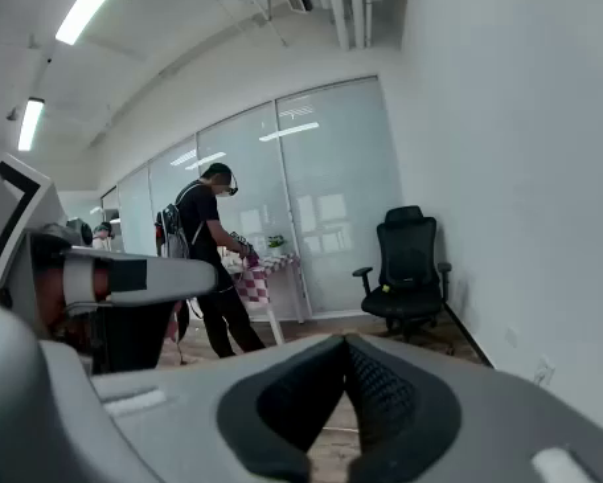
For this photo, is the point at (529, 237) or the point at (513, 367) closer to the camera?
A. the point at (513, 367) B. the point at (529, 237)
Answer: B.
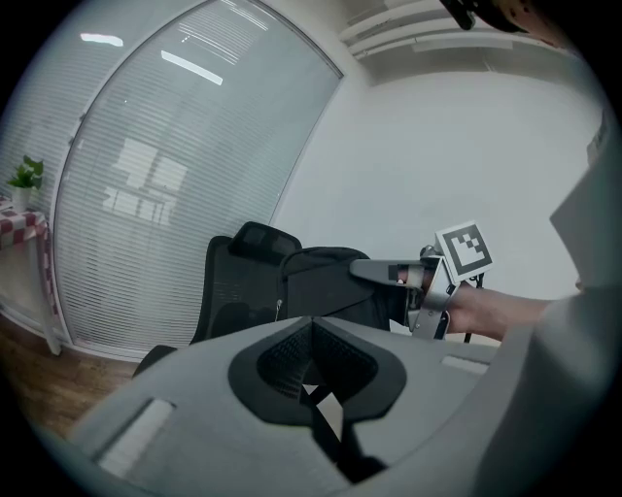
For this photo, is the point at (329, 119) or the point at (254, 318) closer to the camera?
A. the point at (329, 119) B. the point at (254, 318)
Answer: B.
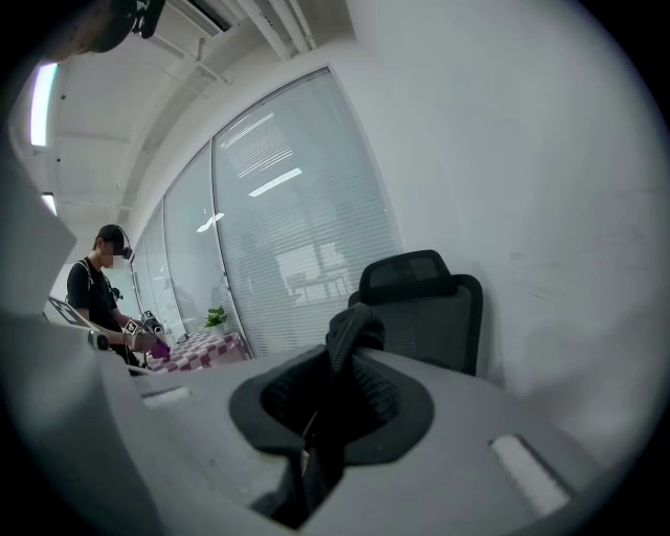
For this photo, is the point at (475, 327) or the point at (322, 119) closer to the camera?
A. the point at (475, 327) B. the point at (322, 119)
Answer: A.
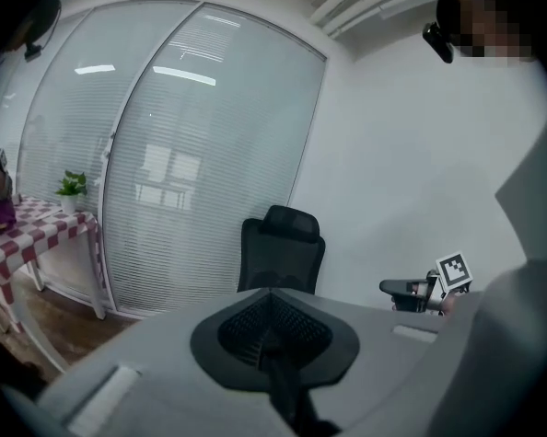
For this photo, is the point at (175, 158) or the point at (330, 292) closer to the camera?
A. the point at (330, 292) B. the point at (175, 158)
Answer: B.
